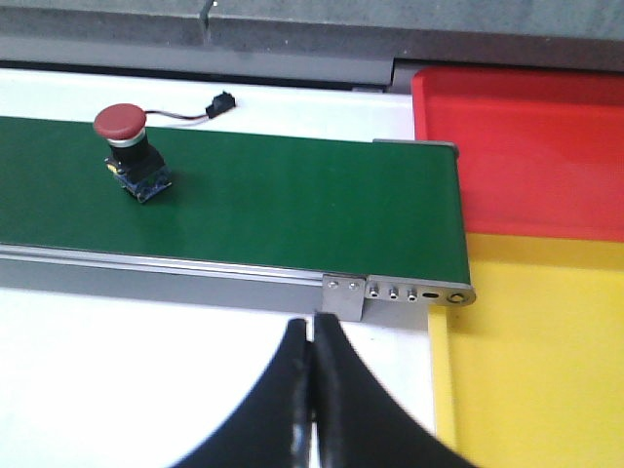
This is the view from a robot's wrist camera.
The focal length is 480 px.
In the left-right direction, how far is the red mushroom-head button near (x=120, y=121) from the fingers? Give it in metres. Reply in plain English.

The off-center distance of the red mushroom-head button near (x=120, y=121) from the gripper centerline is 0.143 metres to the left.

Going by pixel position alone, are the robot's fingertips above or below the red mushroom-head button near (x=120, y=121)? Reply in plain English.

The robot's fingertips appear below the red mushroom-head button near (x=120, y=121) in the frame.

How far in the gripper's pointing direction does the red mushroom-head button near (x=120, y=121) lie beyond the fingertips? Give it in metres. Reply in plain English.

In the gripper's forward direction, the gap from the tips to the red mushroom-head button near (x=120, y=121) measures 0.260 metres.

